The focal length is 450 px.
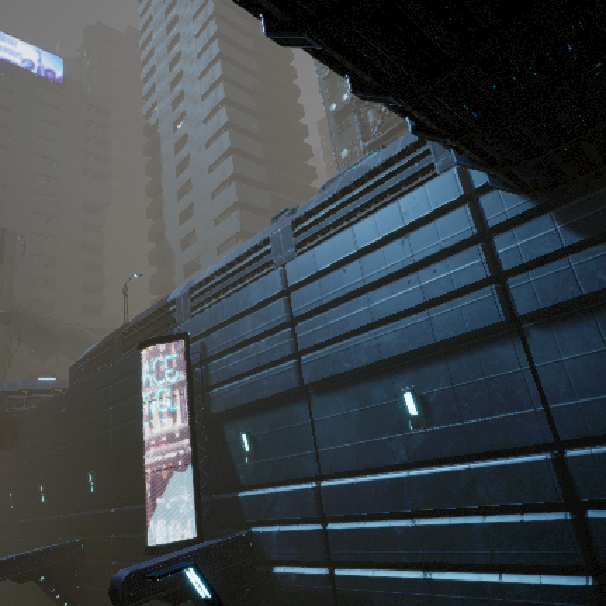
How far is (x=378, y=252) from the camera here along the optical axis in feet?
35.4

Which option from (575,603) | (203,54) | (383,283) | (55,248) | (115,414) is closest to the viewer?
(575,603)

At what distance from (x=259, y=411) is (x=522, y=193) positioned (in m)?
9.59

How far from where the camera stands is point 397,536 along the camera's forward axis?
9.81m

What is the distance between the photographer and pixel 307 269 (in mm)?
12596

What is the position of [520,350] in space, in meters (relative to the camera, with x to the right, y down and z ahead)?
(4.18, 0.89, 8.38)

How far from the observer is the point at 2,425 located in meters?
29.2

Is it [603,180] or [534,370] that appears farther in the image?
[534,370]

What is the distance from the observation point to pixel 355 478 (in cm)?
1083

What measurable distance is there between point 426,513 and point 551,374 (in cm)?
389

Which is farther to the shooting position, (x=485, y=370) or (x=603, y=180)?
(x=485, y=370)

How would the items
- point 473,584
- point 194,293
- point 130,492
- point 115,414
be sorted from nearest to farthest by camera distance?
point 473,584 → point 194,293 → point 130,492 → point 115,414

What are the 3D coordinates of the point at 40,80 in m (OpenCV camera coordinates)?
(-37.90, -32.46, 66.21)

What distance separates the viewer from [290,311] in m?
13.1

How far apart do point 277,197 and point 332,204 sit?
33336 mm

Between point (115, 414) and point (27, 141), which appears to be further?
point (27, 141)

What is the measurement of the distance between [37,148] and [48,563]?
194 ft

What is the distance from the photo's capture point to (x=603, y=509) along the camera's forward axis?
7.17 metres

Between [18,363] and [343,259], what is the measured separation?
172 ft

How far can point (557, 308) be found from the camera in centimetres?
784

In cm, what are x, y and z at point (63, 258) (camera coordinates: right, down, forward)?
(-3080, -612, 6071)

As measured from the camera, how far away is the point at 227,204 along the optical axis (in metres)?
42.0

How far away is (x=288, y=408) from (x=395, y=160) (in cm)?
734
